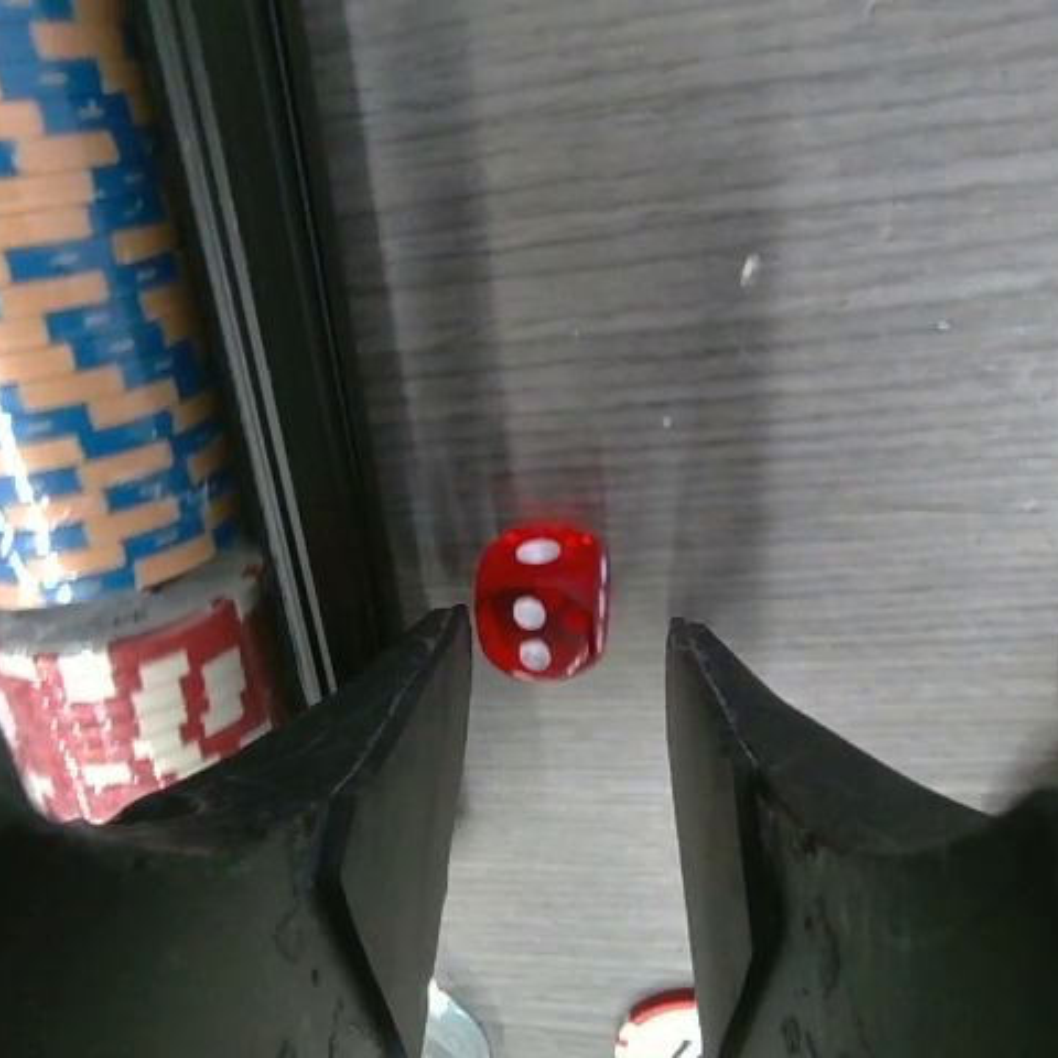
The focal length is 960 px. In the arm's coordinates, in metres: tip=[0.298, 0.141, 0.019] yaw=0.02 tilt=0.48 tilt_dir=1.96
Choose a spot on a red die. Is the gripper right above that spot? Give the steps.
Red die: pixel (538, 589)
Spot straight below the gripper: (561, 639)
Offset right in the picture ≈ -0.001 m
Offset up in the picture ≈ 0.013 m
Picture right, in the arm's axes = (cos(yaw), sin(yaw)) = (cos(0.02), sin(0.02)) = (1.000, 0.020)
Picture up, in the arm's axes = (-sin(yaw), cos(yaw)) = (-0.020, 1.000)
Move = offset right × picture right + offset up × picture up = -0.001 × (1.000, 0.020) + 0.013 × (-0.020, 1.000) = (-0.001, 0.013) m
Goal = tip + move = (0.298, 0.141) + (-0.001, 0.013) = (0.297, 0.154) m
Distance to move = √((-0.001)² + 0.013²) = 0.013 m
Lined up (within 0.02 m)? 0.013 < 0.02, so yes
